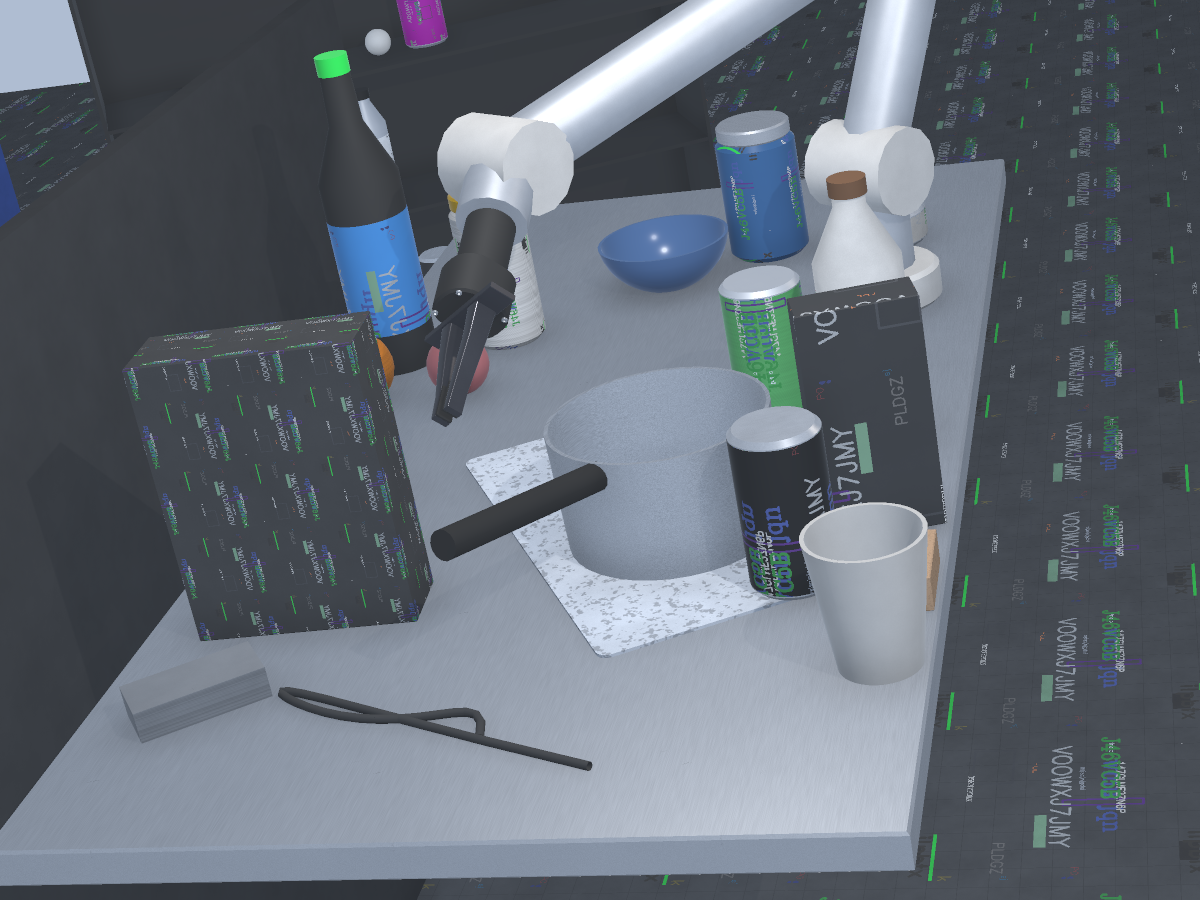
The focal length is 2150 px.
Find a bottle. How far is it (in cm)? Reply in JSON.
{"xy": [370, 223], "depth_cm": 196.7}
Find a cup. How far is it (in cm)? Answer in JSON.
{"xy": [871, 591], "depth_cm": 134.1}
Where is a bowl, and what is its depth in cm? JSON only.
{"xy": [665, 244], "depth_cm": 216.6}
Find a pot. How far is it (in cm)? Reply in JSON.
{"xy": [636, 499], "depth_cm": 153.0}
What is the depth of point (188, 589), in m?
1.583
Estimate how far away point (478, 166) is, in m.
1.776
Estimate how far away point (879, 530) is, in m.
1.403
